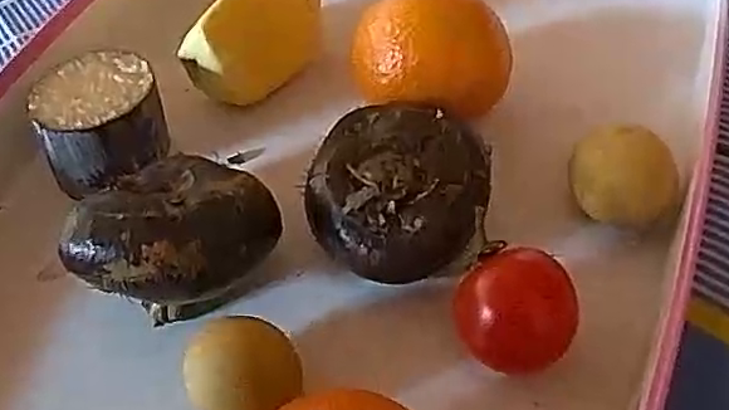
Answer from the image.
Measured across, the red tomato comes to 0.025 m.
Out of the red tomato and the yellow fruit wedge, closest to the camera is the red tomato.
The real-world distance between the yellow fruit wedge located at (258, 34) and the red tomato located at (517, 301) is approximately 0.109 m.
